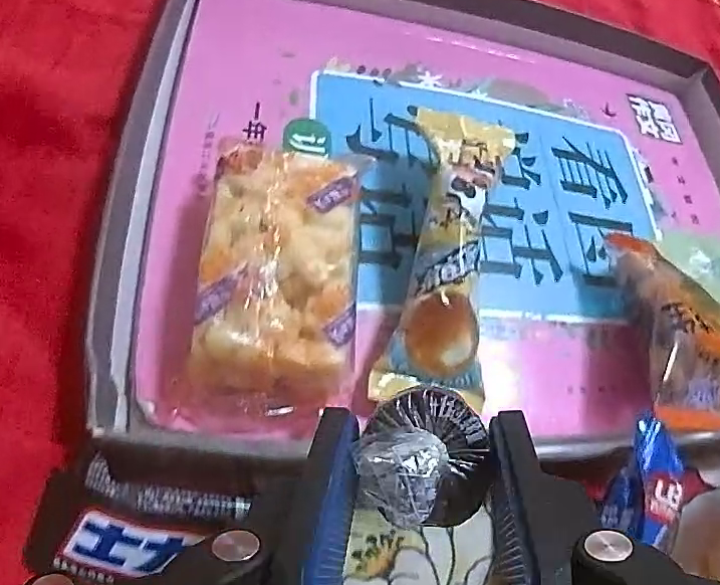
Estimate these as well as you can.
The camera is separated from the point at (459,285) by 196 mm.
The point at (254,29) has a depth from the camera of 261 mm.
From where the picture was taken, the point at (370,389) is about 192 mm away.
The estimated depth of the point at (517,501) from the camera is 87 mm.
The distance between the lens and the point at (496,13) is 293 mm.
